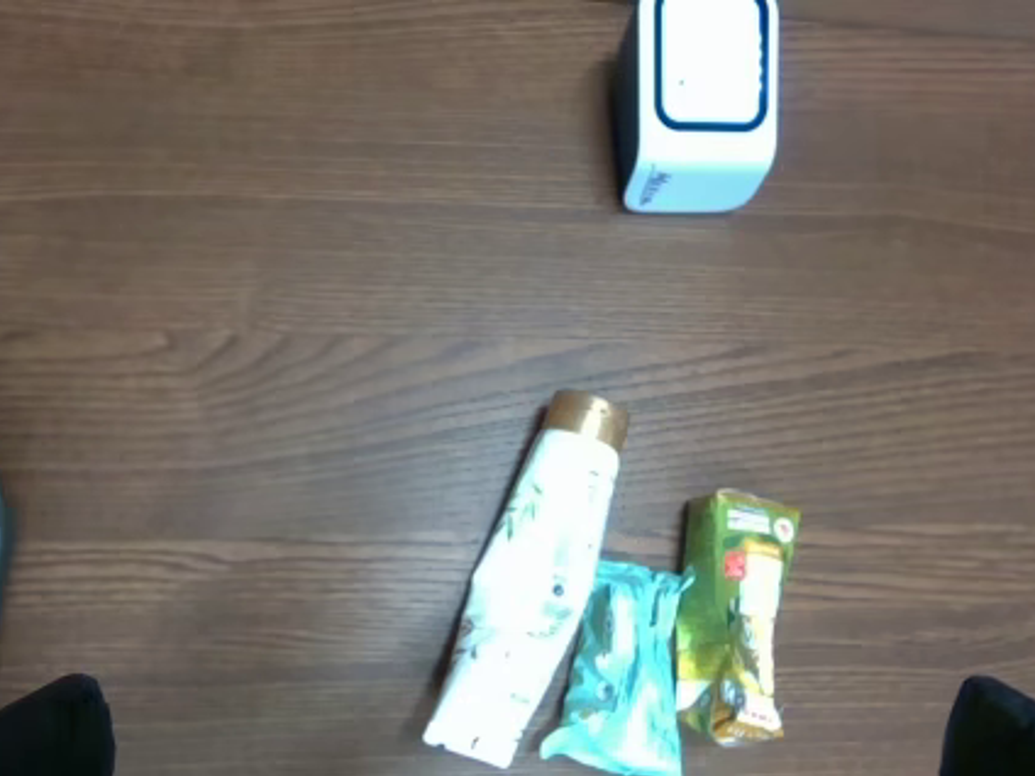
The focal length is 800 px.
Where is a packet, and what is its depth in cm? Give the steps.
Location: (616, 733)
Edges: (609, 769), (666, 574)
Size in pixels = √((666 − 609)² + (769 − 574)²) = 203 px
Real size ≈ 11.2 cm
Depth = focal length × real size / size in pixels = 800 × 11.2 / 203 = 44.1 cm
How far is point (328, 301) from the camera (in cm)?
48.5
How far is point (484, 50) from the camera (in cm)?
53.7
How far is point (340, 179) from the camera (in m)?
0.502
